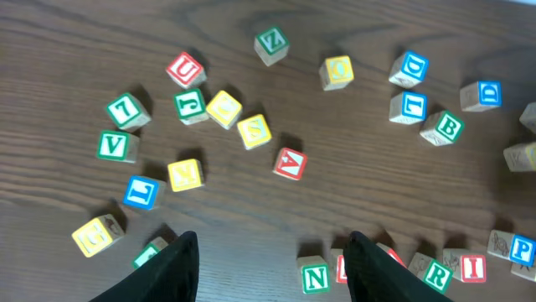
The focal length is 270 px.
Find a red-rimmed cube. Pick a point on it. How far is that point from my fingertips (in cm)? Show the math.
Where the fingertips would meet: at (267, 247), depth ≈ 9.5 cm
Red-rimmed cube: at (291, 162), depth ≈ 30.3 cm
Ahead = object depth − fingertip depth = 30.3 − 9.5 = 20.8 cm
Right of the fingertips ≈ 2.4 cm
Down from the fingertips ≈ -2.1 cm
Distance = √(ahead² + right² + down²) = √(20.8² + 2.4² + (-2.1)²) = 21.0 cm
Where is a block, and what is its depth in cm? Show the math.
Position in the image: (99, 233)
Edge pixels: (89, 221), (106, 248)
Size in the image = √((106 − 89)² + (248 − 221)²) = 32 px
Real size ≈ 3.3 cm
Distance from the camera = focal length × real size / size in the image = 270 × 3.3 / 32 = 27.8 cm
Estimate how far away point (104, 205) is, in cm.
30.8
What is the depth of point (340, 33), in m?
0.356
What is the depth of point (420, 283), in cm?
6.1
